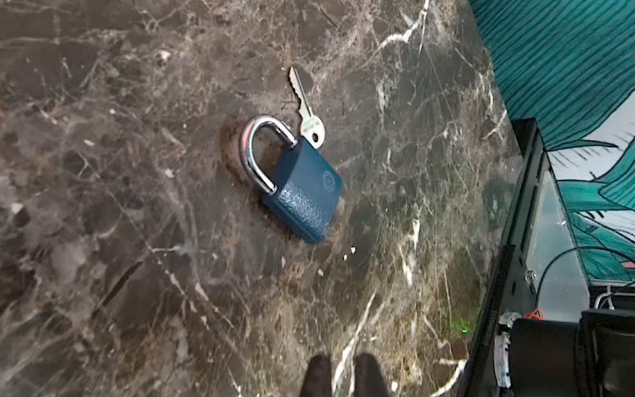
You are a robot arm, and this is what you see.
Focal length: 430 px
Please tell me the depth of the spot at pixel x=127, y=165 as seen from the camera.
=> It's roughly 16.0 centimeters from the lens.
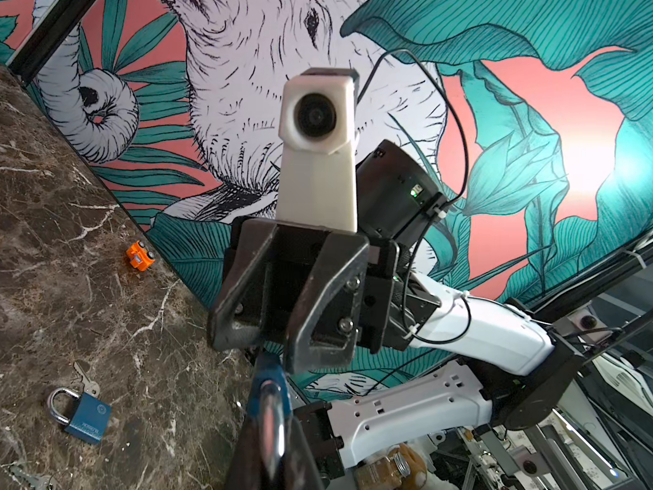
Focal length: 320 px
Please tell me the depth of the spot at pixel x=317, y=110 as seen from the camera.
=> It's roughly 16.1 centimeters from the lens.
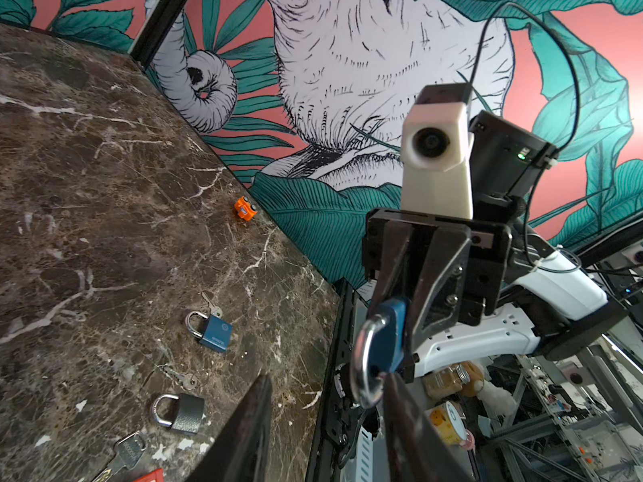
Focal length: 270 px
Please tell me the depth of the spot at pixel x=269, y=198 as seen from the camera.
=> It's roughly 72.8 centimeters from the lens.
